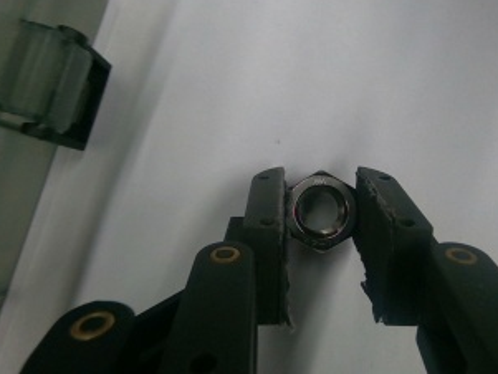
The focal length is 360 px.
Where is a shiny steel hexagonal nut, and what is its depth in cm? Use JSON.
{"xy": [321, 210], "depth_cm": 9.5}
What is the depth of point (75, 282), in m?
0.106
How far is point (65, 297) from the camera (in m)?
0.106
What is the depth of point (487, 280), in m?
0.061
